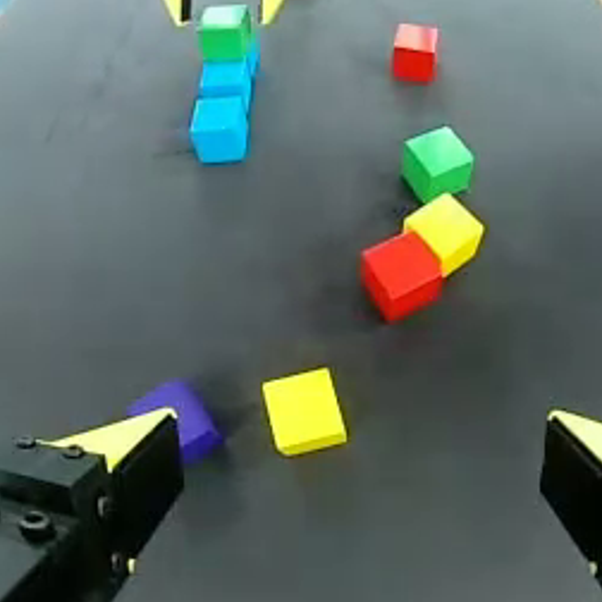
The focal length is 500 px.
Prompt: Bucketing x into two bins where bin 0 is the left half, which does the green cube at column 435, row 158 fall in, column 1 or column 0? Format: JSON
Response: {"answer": "column 1"}

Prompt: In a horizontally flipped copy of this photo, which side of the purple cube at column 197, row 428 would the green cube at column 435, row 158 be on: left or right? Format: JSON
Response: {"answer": "left"}

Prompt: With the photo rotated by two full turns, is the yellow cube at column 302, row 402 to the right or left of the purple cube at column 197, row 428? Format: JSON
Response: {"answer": "right"}

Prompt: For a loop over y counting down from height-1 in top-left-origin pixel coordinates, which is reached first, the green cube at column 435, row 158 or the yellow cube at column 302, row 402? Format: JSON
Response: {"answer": "the yellow cube"}

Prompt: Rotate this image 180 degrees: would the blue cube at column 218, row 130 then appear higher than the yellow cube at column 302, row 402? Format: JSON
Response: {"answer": "no"}

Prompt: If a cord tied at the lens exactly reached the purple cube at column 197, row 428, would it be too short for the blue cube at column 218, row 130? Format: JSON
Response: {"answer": "yes"}

